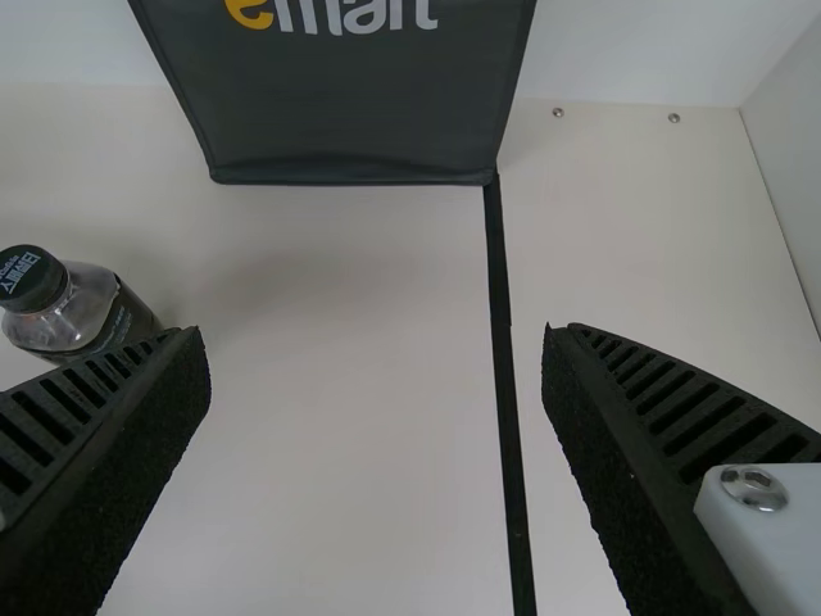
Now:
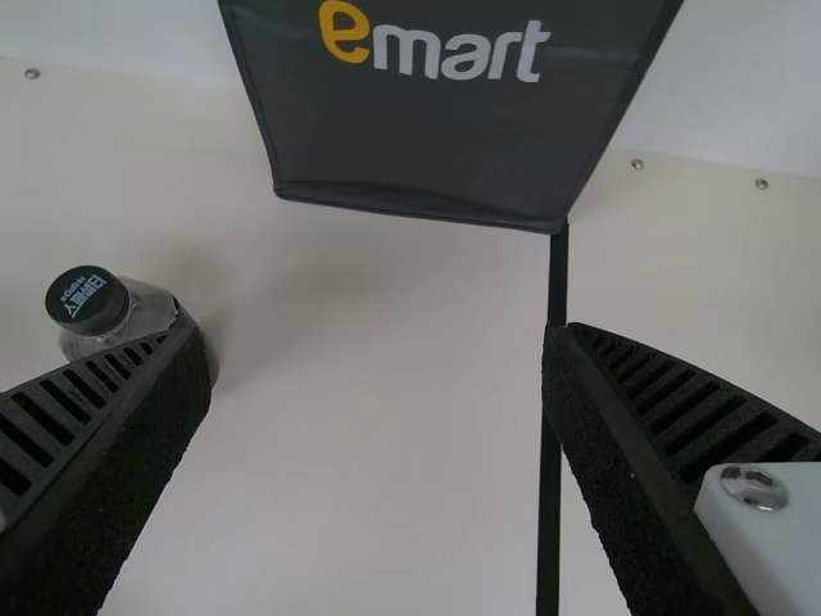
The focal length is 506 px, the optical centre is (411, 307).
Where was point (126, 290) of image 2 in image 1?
[63, 266]
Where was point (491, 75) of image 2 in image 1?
[393, 25]
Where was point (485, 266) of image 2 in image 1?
[423, 222]
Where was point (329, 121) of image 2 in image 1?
[249, 95]
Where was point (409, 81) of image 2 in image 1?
[317, 41]
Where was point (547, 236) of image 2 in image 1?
[479, 188]
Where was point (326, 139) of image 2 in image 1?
[250, 114]
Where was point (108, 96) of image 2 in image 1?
[31, 108]
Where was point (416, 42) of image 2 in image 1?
[315, 1]
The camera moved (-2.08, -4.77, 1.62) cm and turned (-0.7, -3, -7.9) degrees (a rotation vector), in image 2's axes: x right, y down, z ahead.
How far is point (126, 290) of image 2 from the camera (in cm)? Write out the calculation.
Match in image 1: (63, 266)
Lens distortion: small
With the camera's turn undone = (63, 266) rotated by (0.7, 3, 7.9) degrees = (109, 217)
Parallax in y = 217 - 290 = -73 px
Pixels from centre = 217 - 307 = -90 px
Depth = (focal length * move down - pixels from centre * move ahead) / parallax = (506 * (-4.77) - (-90) * 1.62) / (-73) = (-2413.62 - (-145.8)) / (-73) = -2267.82 / (-73) = 31.1 cm
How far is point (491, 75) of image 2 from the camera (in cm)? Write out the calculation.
Match in image 1: (393, 25)
Lens distortion: small
With the camera's turn undone = (393, 25) rotated by (0.7, 3, 7.9) degrees = (459, 18)
Parallax in y = 18 - 75 = -57 px
Pixels from centre = 18 - 307 = -289 px
Depth = (focal length * move down - pixels from centre * move ahead) / parallax = (506 * (-4.77) - (-289) * 1.62) / (-57) = (-2413.62 - (-468.18)) / (-57) = -1945.44 / (-57) = 34.1 cm
